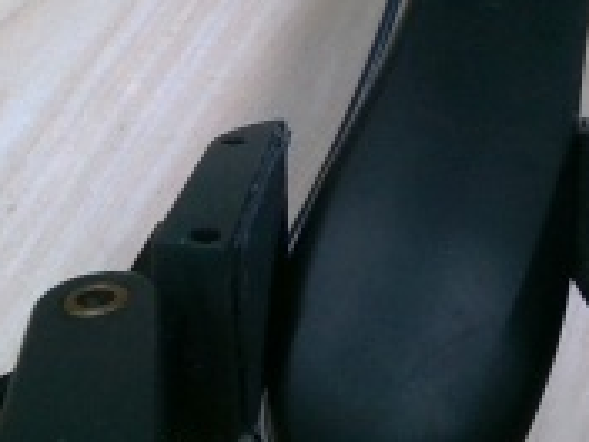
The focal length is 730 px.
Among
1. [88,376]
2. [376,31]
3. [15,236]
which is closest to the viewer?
[88,376]

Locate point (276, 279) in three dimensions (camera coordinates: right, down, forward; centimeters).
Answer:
(-0.2, 0.7, 9.6)

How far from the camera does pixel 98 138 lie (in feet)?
0.654

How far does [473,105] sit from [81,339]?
0.193 feet

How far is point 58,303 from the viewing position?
0.075m

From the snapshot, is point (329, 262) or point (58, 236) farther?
point (58, 236)

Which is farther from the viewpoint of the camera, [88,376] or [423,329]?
[423,329]

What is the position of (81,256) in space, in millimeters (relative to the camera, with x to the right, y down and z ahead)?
(-51, 8, 188)

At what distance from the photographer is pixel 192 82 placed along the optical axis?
20.8 cm

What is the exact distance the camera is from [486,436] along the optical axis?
0.274ft

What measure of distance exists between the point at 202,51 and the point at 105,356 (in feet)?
0.516

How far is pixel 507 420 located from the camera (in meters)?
0.085

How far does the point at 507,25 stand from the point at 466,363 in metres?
0.054

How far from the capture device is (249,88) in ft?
0.684

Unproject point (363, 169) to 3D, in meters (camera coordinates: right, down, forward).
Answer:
(0.009, -0.007, 0.095)

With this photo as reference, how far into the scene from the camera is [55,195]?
0.193 metres

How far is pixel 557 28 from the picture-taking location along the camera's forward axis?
113mm

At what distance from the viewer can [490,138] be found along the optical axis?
0.316 feet

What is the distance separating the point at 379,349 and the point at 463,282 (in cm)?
1.3

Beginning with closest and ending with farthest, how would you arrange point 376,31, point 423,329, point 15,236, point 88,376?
point 88,376
point 423,329
point 15,236
point 376,31

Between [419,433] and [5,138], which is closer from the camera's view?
[419,433]

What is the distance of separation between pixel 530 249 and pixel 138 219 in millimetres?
122

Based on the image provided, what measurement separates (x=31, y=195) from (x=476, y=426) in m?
0.143
